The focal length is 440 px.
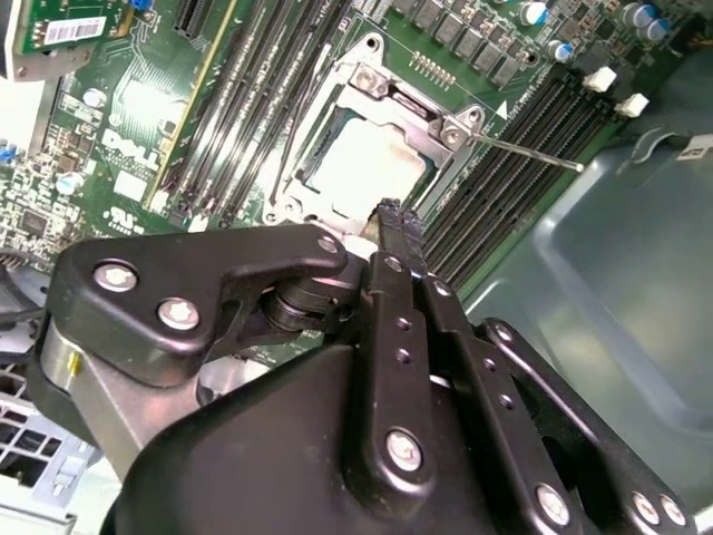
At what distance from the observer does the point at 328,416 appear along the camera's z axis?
0.07 metres

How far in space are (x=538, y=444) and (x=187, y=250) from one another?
7.3cm

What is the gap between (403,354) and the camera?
0.275 ft

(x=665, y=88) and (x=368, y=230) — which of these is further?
(x=665, y=88)

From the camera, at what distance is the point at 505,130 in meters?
0.20

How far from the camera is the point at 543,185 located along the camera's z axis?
8.57 inches

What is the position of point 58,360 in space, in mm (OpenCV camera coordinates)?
(-49, 16, 72)

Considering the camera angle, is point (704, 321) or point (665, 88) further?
point (665, 88)

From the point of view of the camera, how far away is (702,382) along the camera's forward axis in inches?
5.18

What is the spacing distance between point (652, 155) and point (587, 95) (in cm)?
3.8

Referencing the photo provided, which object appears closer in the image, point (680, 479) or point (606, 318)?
point (680, 479)

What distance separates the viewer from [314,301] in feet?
0.36

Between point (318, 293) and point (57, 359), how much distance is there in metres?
0.06

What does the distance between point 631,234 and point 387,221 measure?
0.11m

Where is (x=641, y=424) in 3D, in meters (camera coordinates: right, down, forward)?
(0.092, 0.051, 0.140)

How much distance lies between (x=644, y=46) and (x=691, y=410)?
0.15 meters

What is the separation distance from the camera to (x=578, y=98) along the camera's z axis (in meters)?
0.20

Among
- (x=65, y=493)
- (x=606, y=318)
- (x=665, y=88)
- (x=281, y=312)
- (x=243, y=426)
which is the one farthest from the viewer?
(x=65, y=493)

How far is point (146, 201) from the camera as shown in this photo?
0.721 ft

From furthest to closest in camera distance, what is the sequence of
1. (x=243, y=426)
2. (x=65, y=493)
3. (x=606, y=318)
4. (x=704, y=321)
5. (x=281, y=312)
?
(x=65, y=493) → (x=606, y=318) → (x=704, y=321) → (x=281, y=312) → (x=243, y=426)

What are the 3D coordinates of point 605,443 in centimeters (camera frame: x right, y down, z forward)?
(5.2, 3.7, 9.1)

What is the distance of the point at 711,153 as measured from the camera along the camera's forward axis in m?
0.17

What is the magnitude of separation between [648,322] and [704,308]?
0.70 inches
